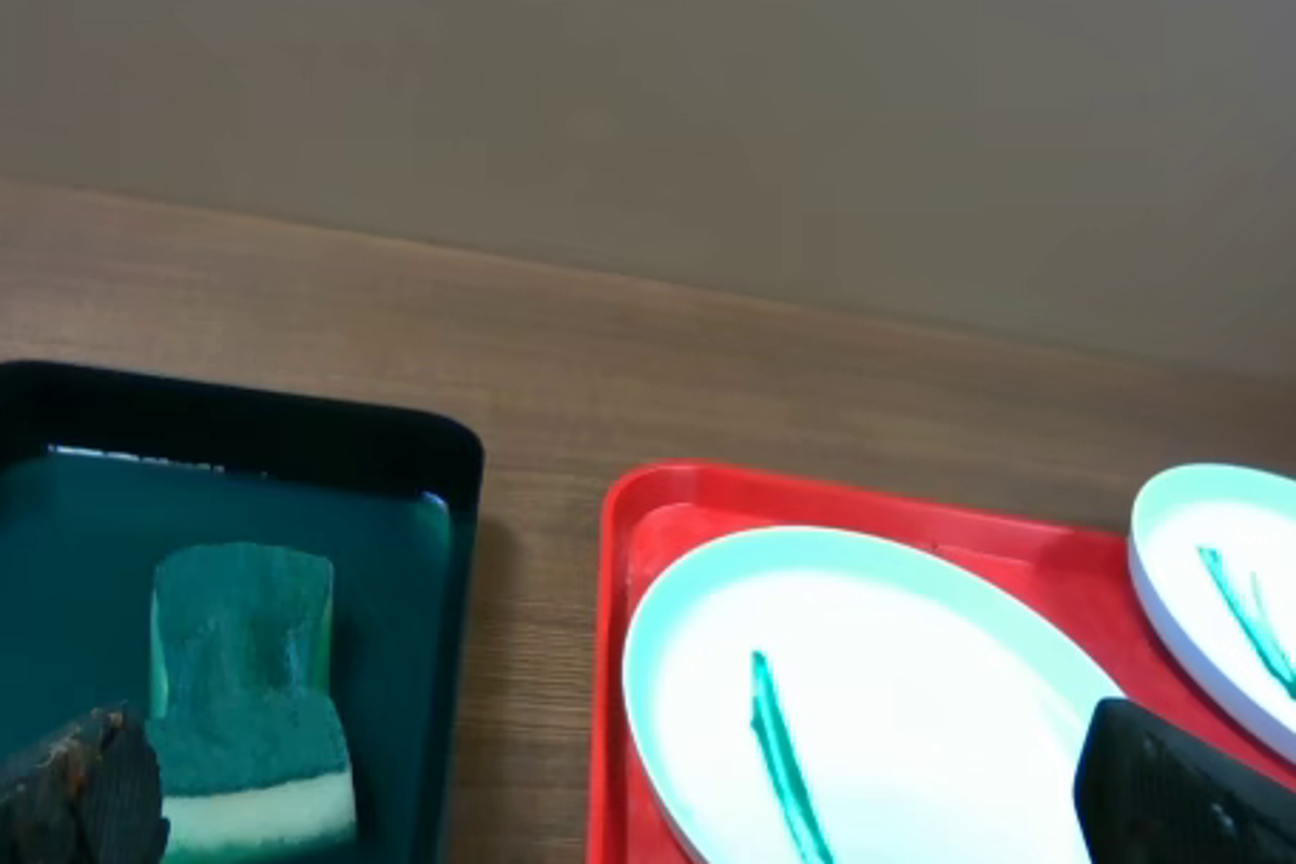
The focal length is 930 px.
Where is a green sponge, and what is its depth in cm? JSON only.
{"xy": [243, 731], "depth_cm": 23.5}
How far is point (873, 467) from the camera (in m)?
0.470
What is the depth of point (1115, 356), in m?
0.670
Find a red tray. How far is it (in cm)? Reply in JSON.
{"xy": [680, 504], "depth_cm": 40.3}
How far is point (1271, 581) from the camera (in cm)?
42.1
